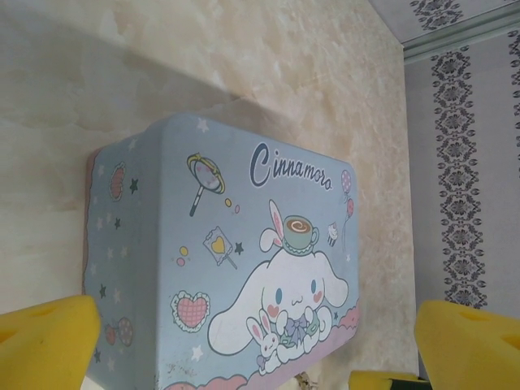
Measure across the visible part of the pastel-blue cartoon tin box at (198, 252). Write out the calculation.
Real span ≈ 17.9 cm
Opposite edges: (84, 252), (357, 252)
Span in pixels = 357 - 84 = 273 px
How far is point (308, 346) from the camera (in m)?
0.185
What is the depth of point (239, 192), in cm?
14.8
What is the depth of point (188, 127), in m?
0.128
